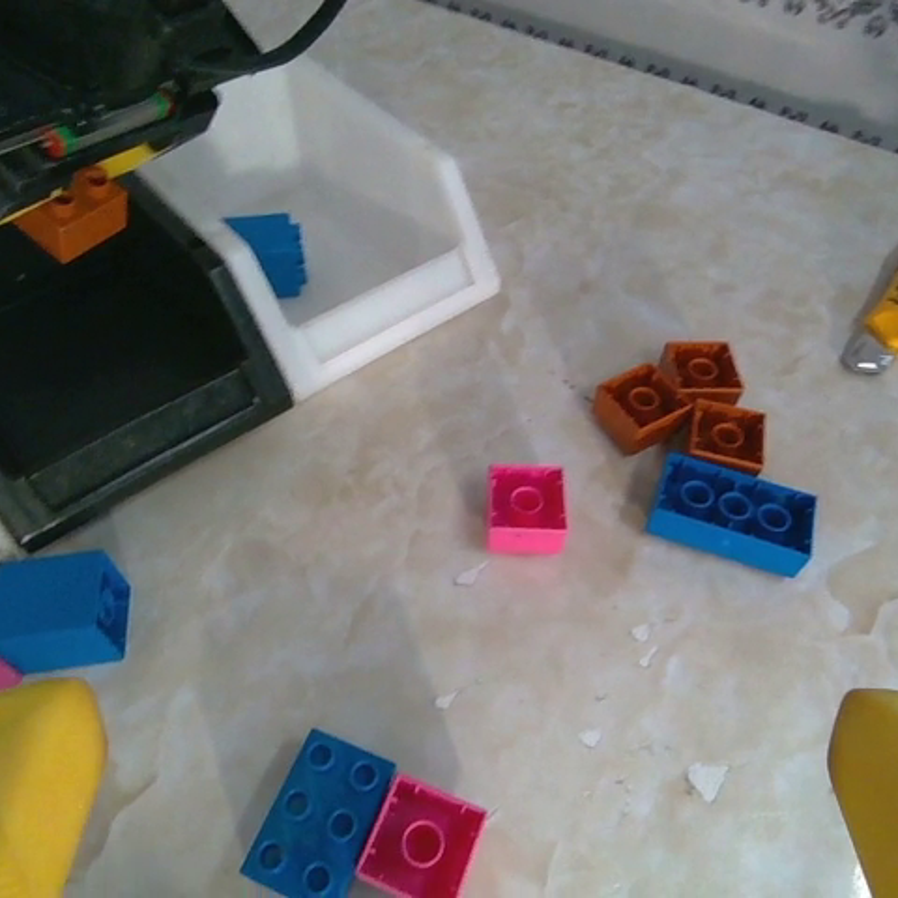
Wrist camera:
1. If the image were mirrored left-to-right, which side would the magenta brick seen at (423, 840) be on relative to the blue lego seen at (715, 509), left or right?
right
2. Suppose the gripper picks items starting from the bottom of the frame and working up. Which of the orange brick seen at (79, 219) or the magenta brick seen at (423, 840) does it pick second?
the orange brick
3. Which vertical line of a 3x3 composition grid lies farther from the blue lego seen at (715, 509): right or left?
left
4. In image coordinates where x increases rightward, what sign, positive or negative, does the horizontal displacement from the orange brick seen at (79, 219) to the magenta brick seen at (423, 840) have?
positive
